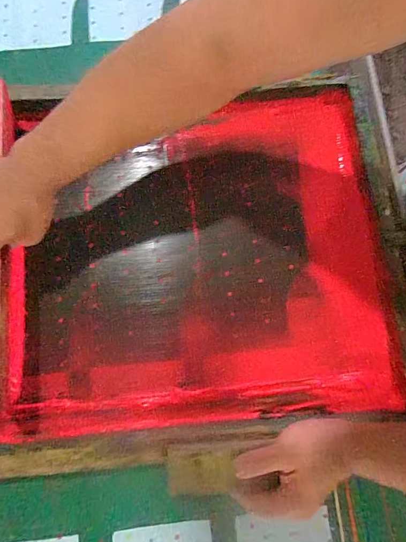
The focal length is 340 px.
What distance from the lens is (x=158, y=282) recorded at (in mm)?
504

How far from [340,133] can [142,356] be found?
441mm

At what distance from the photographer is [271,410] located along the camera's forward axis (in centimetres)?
48.8

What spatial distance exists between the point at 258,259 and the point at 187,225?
0.12 m

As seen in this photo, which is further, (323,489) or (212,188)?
(212,188)

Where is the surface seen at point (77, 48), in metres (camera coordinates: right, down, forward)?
(-0.215, -0.380, 0.548)

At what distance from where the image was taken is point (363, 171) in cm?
50.2

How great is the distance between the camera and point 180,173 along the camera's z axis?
521 mm

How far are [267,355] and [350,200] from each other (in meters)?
0.26

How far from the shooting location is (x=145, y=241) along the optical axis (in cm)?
50.4

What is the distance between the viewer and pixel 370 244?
494mm

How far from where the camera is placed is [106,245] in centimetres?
49.9

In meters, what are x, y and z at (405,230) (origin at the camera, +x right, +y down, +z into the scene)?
(0.278, -0.059, 0.474)

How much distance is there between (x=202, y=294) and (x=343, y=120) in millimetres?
339

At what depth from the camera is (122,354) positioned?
49.1 centimetres

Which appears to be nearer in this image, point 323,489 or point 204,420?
point 323,489

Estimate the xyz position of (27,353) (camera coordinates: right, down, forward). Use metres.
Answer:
(-0.241, 0.108, 0.482)

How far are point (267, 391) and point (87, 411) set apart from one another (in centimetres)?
24.3

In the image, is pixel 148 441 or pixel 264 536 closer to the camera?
pixel 148 441

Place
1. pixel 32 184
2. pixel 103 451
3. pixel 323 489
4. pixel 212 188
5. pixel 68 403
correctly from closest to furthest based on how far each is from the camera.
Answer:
pixel 32 184 → pixel 323 489 → pixel 103 451 → pixel 68 403 → pixel 212 188

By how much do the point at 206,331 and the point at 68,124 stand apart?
0.32 meters

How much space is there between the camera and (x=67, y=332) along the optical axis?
0.49m

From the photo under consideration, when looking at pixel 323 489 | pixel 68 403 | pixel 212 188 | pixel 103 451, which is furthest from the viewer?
pixel 212 188
